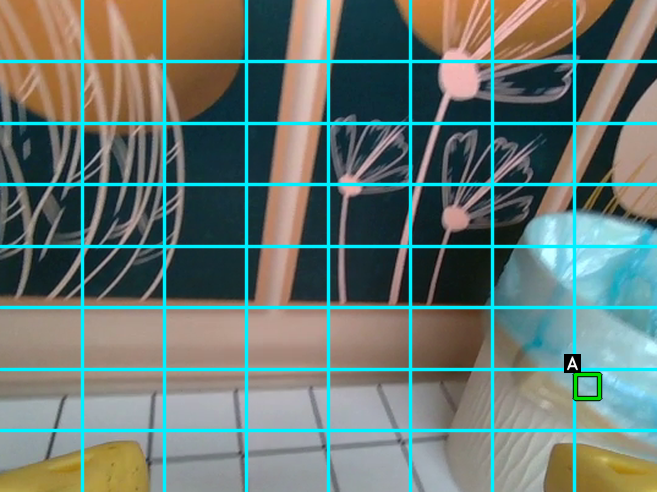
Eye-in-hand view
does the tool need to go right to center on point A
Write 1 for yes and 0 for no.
1

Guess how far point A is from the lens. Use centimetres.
38.2

